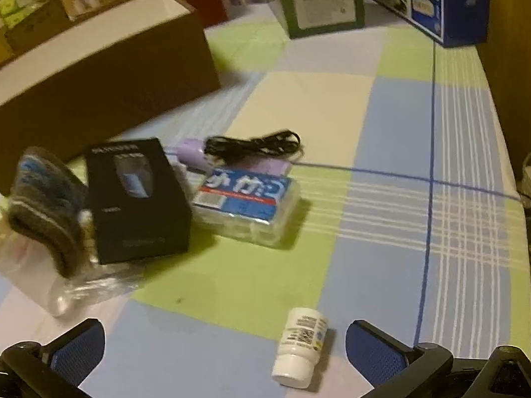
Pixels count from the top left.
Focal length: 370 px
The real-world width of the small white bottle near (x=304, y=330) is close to 2.6 cm.
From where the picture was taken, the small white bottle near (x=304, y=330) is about 22.4 cm away.
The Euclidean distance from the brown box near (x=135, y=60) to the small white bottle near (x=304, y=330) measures 35.9 cm.
